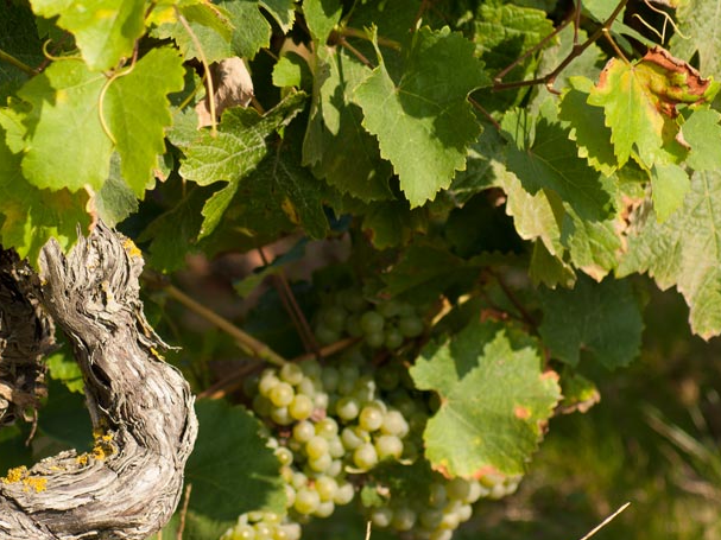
Before I do anything, I need to know how wide the grape stem at column 225, row 326 is.
about 0.7 cm

What's the z-distance of the grape stem at column 225, row 326 from the camera?
about 95.8 cm

Estimate, in the real 3D scene, the distance from the grape stem at column 225, row 326 to the unripe grape bunch at column 353, row 436.
about 9.3 cm

What is the depth value of the green grape leaf at column 209, row 502?
about 92.0 cm

Can you tell how far the unripe grape bunch at column 353, row 436 is from the camera?
about 95.6 cm

